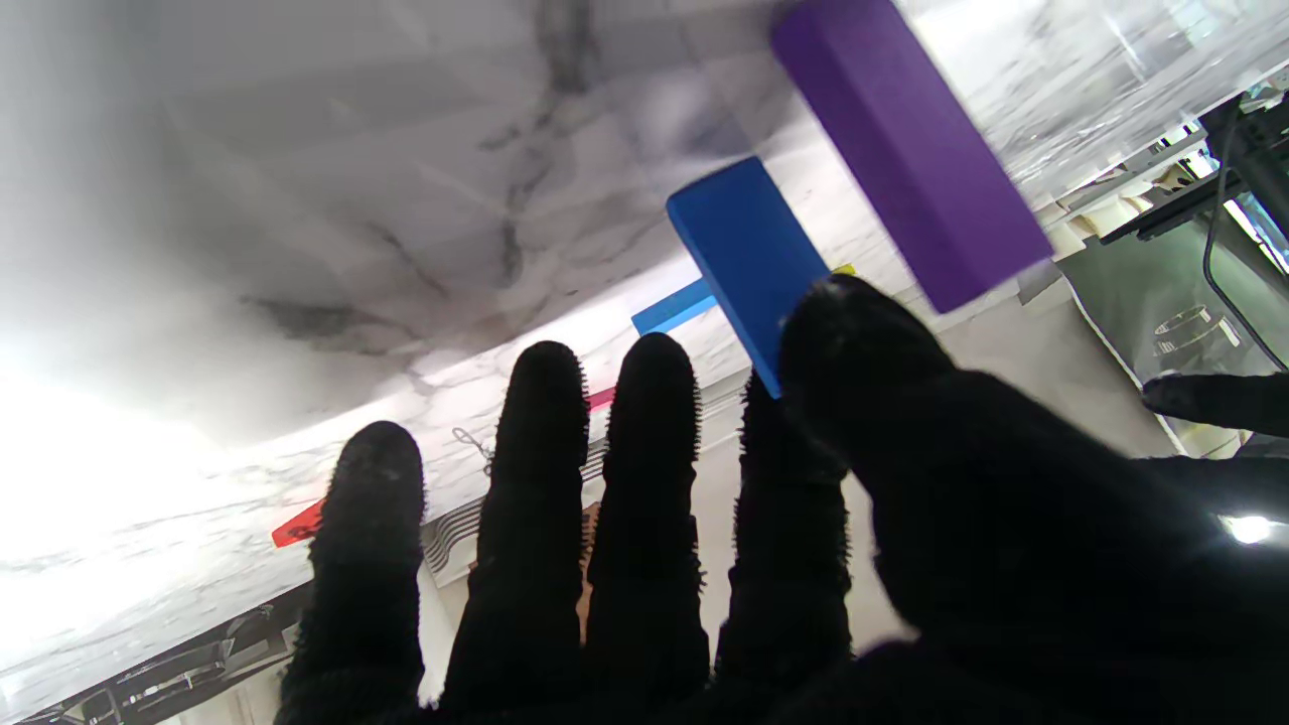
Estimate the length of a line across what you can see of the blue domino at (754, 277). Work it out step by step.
Real size ≈ 1.9 cm
Edges: (716, 301), (812, 243)
Size in the image = sqrt((812 - 716)^2 + (301 - 243)^2) = 112 px
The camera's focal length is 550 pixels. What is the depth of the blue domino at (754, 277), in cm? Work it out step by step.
Depth = focal length * real size / size in the image = 550 * 1.9 / 112 = 9.3 cm
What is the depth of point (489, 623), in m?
0.085
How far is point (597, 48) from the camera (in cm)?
6.1
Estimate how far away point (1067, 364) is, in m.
0.950
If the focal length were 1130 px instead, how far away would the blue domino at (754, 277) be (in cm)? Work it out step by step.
Depth = focal length * real size / size in the image = 1130 * 1.9 / 112 = 19.2 cm
